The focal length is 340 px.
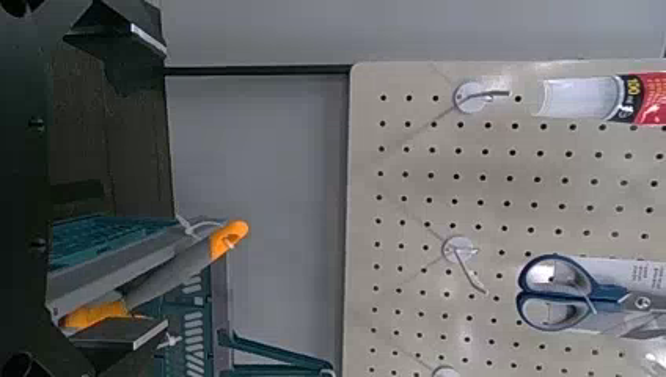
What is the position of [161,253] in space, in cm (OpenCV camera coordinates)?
(-12.5, 4.4, 24.3)

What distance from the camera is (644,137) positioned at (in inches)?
13.88

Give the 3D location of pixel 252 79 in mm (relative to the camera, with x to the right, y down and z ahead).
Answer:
(-108, -147, 441)

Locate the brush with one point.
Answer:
(186,259)

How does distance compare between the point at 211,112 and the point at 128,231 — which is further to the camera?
the point at 211,112

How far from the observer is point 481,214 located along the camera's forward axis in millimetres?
392

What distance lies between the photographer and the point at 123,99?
41.2cm

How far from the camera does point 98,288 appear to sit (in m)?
0.188

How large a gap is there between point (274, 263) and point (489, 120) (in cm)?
33.1

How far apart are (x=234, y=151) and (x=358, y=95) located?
0.187 metres

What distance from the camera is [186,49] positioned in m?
0.443

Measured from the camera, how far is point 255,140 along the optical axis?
0.454 metres

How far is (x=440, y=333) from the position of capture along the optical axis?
0.424 m

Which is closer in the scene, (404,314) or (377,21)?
(377,21)

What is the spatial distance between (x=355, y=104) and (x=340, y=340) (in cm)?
32.8

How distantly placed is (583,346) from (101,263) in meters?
0.498

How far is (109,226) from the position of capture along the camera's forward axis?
32.0 cm

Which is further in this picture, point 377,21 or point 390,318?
point 390,318
